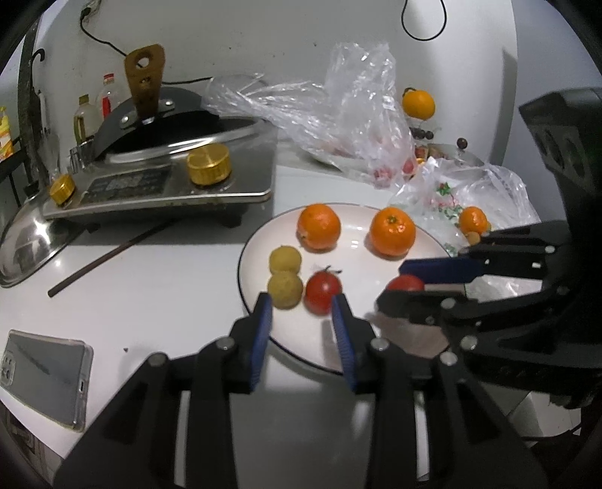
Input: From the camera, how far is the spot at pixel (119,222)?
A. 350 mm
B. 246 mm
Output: B
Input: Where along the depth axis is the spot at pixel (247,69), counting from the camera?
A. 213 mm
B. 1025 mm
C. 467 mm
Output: C
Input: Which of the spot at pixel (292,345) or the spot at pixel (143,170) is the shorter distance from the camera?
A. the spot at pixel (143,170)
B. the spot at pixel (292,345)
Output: B
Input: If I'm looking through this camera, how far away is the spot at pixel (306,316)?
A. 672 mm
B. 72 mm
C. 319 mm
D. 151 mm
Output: D
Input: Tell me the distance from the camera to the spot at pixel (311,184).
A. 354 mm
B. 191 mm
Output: A
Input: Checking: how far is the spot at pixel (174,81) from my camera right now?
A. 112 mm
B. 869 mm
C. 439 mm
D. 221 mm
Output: C
